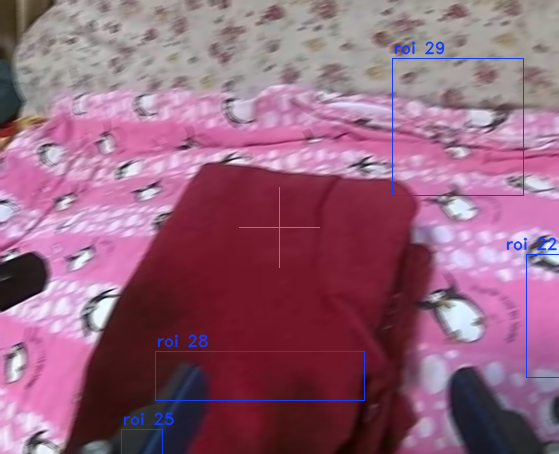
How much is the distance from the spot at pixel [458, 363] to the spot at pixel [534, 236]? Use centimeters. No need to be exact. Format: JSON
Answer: {"value_cm": 14}
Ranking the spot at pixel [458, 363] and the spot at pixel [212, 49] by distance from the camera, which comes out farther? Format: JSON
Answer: {"value": "spot at pixel [212, 49]"}
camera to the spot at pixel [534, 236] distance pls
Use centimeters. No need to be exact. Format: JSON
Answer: {"value_cm": 27}
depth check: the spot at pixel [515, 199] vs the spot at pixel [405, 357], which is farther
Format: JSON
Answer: {"value": "spot at pixel [515, 199]"}
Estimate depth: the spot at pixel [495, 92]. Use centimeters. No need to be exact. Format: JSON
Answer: {"value_cm": 40}
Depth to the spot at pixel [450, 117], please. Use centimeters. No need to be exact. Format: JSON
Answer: {"value_cm": 42}
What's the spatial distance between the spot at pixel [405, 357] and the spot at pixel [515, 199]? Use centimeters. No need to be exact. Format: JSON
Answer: {"value_cm": 22}
